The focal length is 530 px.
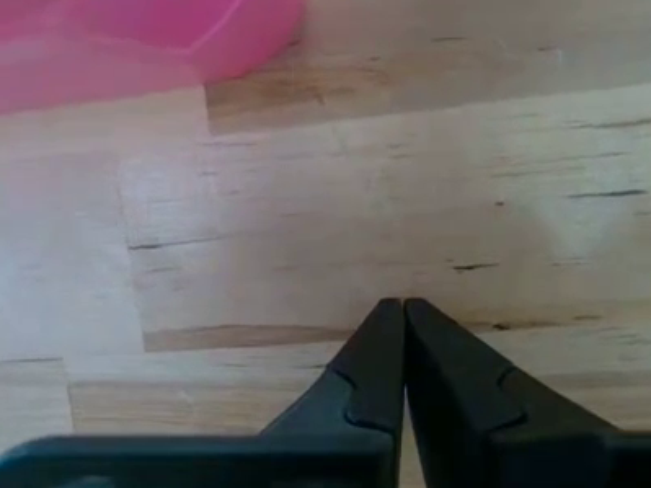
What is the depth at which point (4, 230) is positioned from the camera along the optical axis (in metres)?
0.128

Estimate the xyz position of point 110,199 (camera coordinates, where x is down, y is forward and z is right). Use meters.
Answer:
(-0.010, 0.121, -0.048)

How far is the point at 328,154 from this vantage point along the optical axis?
0.108 m

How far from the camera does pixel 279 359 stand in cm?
11.9

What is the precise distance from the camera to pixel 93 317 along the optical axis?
5.00 inches

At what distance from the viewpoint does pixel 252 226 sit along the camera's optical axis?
0.115 meters

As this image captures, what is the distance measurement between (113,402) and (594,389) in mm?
108

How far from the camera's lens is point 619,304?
0.101m

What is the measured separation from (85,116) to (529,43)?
9.4cm

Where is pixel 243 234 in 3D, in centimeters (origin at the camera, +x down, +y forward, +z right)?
(-0.2, 11.5, -1.7)

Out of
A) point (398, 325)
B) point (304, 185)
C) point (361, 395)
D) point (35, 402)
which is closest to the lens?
point (361, 395)

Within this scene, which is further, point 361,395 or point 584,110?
point 584,110

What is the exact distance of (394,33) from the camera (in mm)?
102

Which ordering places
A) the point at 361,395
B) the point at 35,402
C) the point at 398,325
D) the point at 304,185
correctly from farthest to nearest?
1. the point at 35,402
2. the point at 304,185
3. the point at 398,325
4. the point at 361,395

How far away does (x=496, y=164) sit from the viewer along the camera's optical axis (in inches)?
4.00

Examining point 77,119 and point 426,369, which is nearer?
point 426,369

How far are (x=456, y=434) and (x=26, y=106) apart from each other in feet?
0.373

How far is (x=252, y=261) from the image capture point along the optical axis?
0.381ft

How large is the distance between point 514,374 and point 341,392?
0.024 meters

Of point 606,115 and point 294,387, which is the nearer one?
point 606,115

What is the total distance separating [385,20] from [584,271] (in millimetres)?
63

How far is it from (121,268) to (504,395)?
9.1cm

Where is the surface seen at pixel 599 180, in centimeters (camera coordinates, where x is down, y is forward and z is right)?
(-1.2, 9.8, 5.3)
